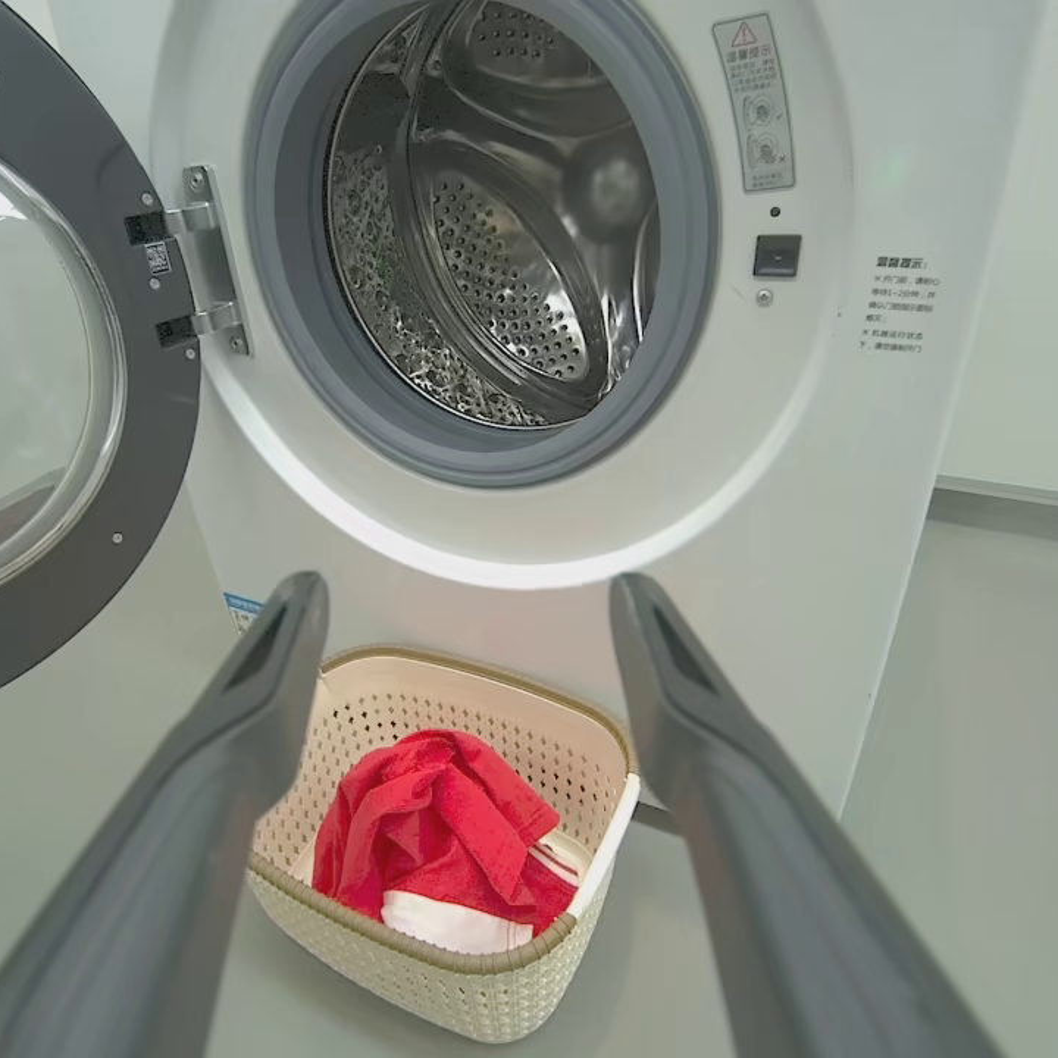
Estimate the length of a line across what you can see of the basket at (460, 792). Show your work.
Actual size ~ 22.2 cm
Edges: (376, 994), (509, 677)
Apparent size = sqrt((509 - 376)**2 + (994 - 677)**2) = 344 px
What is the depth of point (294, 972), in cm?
49.4
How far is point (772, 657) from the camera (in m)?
0.436
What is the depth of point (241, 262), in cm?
50.0
